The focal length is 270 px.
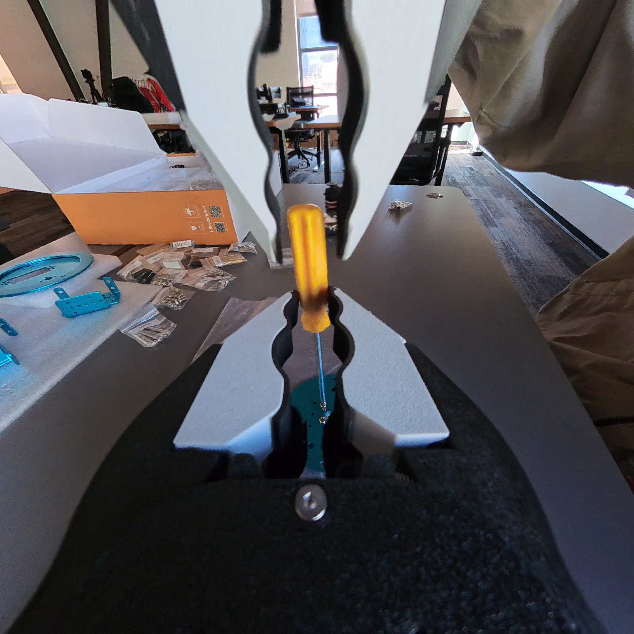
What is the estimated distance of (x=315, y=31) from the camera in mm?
4686

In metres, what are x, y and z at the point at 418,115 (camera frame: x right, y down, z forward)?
(0.032, -0.064, 0.085)

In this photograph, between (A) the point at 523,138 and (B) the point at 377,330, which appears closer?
(B) the point at 377,330

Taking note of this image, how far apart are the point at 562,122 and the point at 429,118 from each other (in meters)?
2.04

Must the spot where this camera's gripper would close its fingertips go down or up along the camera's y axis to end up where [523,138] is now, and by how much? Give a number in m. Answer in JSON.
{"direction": "up", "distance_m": 0.190}

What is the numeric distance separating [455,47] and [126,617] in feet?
0.46

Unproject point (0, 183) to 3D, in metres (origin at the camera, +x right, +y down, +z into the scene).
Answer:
(-0.502, -0.211, 0.422)

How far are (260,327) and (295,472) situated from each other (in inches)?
4.85

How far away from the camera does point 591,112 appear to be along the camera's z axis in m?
0.25

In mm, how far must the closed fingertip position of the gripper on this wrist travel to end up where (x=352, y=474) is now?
121

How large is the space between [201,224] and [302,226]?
14.40 inches

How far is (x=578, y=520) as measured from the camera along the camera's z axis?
152 mm

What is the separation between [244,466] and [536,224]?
3.05 metres

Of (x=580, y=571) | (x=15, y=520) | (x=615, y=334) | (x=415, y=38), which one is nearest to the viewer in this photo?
(x=415, y=38)

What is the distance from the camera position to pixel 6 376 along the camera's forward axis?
0.24 meters

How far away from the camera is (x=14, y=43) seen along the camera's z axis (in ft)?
15.87

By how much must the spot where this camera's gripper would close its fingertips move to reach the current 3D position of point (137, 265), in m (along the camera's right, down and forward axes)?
(-0.255, -0.059, 0.225)

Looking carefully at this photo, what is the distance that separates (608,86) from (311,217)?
1.082 feet

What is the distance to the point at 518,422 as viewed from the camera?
19.7cm

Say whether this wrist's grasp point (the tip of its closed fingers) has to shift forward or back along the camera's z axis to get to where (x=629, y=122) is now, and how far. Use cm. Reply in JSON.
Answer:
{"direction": "forward", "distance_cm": 9.0}

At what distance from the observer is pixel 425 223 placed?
0.48m

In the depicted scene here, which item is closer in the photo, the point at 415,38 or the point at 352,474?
the point at 415,38

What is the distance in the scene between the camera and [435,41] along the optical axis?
0.238 ft

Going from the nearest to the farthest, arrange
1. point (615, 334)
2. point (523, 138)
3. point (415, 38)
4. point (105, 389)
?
point (415, 38), point (105, 389), point (523, 138), point (615, 334)

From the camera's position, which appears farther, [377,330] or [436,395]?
[377,330]

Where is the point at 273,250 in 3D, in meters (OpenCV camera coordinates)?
(-0.020, -0.030, 0.120)

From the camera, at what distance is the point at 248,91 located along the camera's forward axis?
2.95 inches
